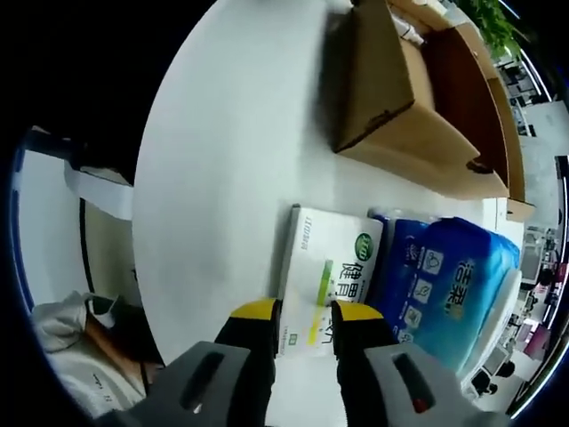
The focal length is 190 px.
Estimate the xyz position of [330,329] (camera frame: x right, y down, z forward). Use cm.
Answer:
(2.4, 8.2, 11.8)

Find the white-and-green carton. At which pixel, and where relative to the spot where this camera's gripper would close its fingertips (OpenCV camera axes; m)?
(325, 280), offset (0.007, -0.014, -0.011)

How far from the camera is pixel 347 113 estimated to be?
13.2 centimetres

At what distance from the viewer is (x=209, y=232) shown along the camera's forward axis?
0.426ft

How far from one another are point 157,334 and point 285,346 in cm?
13.6

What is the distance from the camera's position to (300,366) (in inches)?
5.96

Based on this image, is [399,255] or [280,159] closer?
[399,255]

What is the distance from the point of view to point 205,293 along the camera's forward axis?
0.131 m

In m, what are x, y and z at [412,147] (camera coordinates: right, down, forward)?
(0.070, -0.043, 0.093)

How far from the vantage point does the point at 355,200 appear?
15.1cm

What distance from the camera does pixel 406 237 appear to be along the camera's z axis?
111mm

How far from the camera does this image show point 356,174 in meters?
0.150

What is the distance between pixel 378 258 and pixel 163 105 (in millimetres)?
231

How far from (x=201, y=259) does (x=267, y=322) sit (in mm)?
81

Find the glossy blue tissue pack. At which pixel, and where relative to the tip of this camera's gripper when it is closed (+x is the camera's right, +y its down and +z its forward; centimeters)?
(449, 285), offset (6.6, -2.1, -6.0)

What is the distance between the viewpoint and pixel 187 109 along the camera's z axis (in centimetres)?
11.9

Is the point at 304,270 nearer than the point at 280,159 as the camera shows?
Yes

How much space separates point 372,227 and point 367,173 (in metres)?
0.054

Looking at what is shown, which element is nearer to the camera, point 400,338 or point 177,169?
point 400,338
